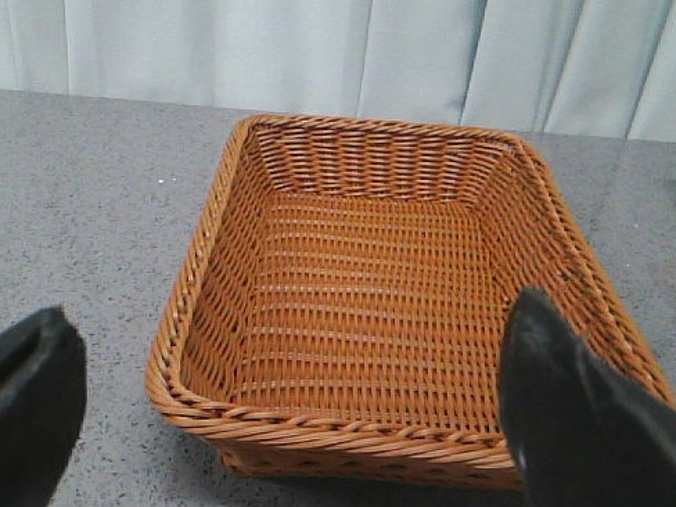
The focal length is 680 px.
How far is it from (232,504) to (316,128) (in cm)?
31.5

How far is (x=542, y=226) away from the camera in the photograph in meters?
0.464

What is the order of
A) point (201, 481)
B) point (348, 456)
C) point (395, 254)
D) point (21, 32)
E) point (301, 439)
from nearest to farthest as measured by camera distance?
1. point (301, 439)
2. point (348, 456)
3. point (201, 481)
4. point (395, 254)
5. point (21, 32)

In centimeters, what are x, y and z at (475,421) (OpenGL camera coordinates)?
(7.4, -9.0, -37.5)

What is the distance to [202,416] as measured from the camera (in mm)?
285

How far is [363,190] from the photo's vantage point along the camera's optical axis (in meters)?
0.570

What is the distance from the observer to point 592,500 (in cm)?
8.6

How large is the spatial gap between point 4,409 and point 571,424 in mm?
69

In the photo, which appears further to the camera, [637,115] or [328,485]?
[637,115]

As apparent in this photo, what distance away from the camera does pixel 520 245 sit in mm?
479

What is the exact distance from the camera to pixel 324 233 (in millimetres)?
520

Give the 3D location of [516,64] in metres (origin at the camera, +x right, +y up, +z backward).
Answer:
(0.185, 0.197, -0.707)

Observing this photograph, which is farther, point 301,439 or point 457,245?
point 457,245

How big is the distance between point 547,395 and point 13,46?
2.383ft

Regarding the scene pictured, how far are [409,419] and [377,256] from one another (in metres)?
0.154

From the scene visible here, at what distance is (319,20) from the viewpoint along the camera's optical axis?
68.2 centimetres

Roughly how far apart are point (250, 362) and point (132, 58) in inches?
17.11

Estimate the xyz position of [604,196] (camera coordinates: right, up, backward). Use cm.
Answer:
(24.6, 5.4, -64.1)

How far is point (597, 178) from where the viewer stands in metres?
0.674

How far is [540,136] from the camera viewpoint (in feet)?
2.461

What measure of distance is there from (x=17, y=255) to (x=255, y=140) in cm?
19.7

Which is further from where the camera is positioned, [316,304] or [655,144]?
[655,144]

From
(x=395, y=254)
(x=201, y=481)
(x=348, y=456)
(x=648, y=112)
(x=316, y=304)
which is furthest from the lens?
(x=648, y=112)
